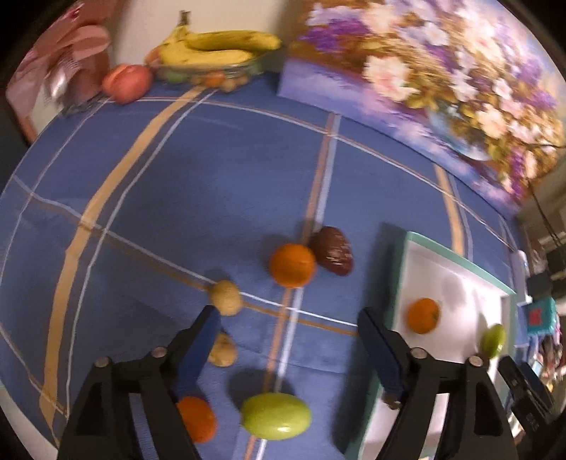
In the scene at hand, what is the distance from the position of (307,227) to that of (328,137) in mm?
142

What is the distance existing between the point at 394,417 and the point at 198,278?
0.231 m

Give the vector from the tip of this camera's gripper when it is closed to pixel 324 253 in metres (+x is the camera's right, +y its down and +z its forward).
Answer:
(0.031, -0.031, 0.042)

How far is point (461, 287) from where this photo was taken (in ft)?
0.703

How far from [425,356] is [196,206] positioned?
8.02 inches

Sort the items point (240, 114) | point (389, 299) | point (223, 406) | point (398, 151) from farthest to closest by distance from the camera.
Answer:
point (398, 151), point (240, 114), point (389, 299), point (223, 406)

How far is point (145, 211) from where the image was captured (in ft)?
0.583

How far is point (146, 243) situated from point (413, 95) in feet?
1.286

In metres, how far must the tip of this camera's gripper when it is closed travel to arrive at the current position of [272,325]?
0.046

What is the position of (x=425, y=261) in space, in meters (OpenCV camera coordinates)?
(0.161, 0.015, 0.213)

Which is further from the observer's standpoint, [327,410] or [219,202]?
[219,202]

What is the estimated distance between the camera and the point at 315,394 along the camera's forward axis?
0.151 metres

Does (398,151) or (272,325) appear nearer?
(272,325)

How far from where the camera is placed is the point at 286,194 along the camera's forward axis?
0.210 metres

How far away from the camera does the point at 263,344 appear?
160 millimetres

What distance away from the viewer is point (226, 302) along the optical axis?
0.149m

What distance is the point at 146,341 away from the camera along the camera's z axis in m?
0.140

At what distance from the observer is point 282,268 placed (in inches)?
6.34

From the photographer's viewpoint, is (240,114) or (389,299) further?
(240,114)

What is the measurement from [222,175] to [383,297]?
0.658 ft

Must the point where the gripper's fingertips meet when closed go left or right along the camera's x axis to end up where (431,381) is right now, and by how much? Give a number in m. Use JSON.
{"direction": "right", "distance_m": 0.050}

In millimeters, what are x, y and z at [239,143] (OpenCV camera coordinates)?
(-53, -122, 225)

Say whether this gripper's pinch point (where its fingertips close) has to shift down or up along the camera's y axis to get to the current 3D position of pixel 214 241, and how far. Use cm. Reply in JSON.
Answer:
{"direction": "up", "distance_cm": 4.1}

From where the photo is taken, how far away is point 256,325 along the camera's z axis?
16.4 centimetres

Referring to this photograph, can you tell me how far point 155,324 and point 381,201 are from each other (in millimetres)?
261

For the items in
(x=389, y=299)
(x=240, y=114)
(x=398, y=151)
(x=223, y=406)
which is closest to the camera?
(x=223, y=406)

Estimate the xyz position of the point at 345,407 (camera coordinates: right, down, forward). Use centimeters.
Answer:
(5.3, 14.0, 14.9)
